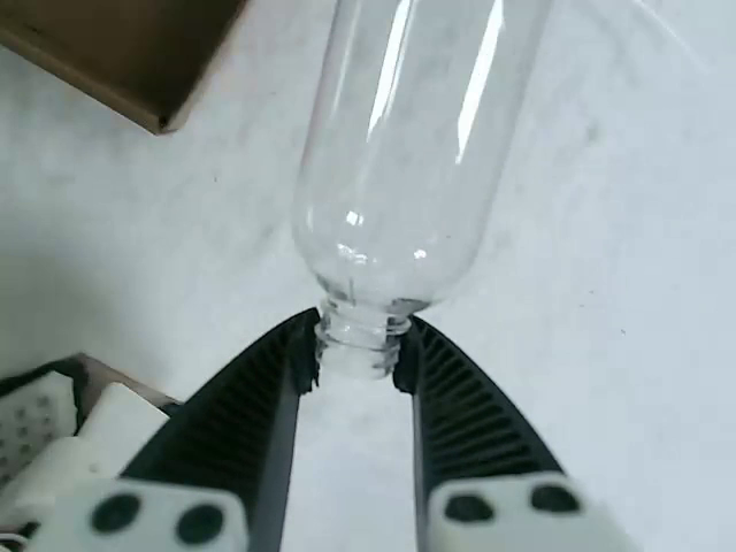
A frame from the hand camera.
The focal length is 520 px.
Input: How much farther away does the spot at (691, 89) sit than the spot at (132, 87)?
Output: 61 mm.
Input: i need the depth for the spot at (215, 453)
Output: 89 mm.
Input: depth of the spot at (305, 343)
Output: 125 mm.
